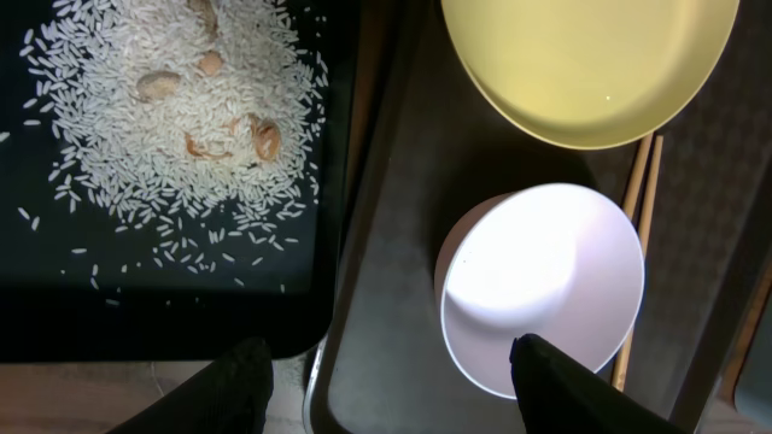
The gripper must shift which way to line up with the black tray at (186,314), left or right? Left!
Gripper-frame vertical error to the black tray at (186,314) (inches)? 2.6 inches down.
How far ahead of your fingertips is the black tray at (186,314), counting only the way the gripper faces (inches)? 3.7 inches forward.
